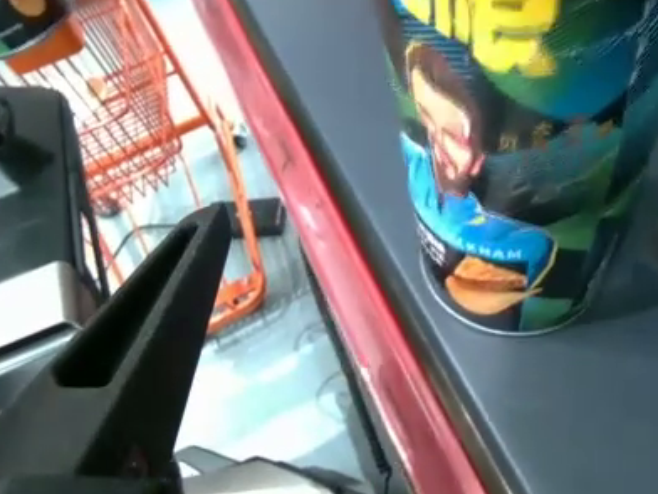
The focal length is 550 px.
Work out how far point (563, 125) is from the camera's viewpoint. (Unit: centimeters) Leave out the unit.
9.9
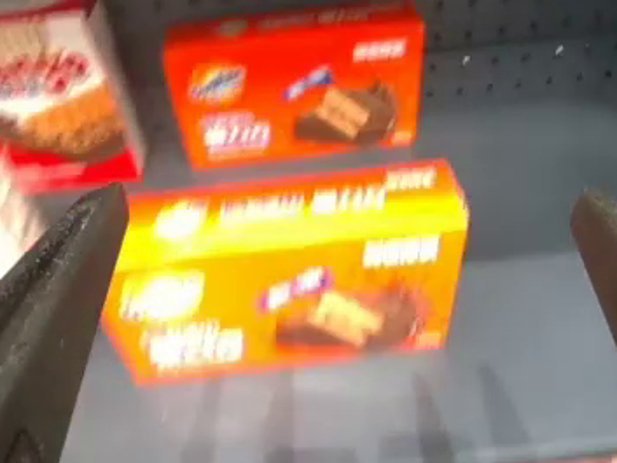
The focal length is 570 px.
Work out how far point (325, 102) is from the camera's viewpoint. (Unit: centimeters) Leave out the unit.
41.4
